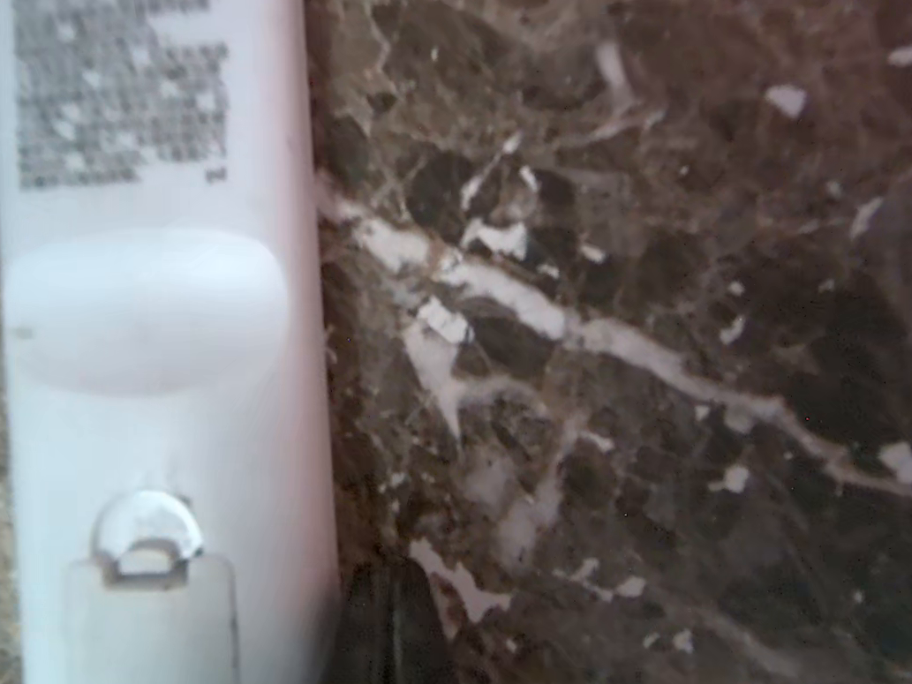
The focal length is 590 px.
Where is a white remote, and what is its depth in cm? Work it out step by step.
Position in the image: (172, 495)
Endpoints: (1, 288), (318, 270)
Size in the image = √((318 − 1)² + (288 − 270)²) = 318 px
Physical size ≈ 4.8 cm
Depth = focal length × physical size / size in the image = 590 × 4.8 / 318 = 8.9 cm
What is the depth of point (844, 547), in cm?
9.9
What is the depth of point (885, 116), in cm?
9.8
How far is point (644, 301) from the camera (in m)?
0.101
